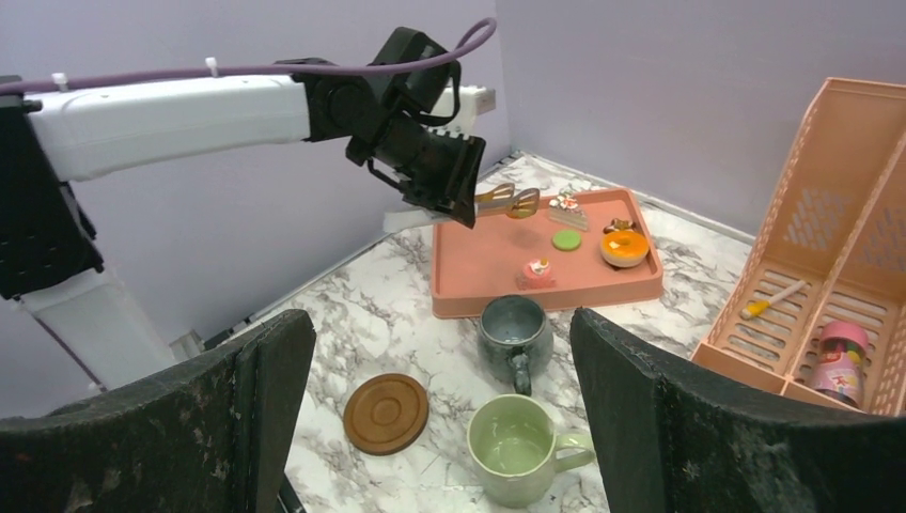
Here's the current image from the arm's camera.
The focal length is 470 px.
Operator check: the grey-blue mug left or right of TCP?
right
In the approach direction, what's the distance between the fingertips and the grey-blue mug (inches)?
8.8
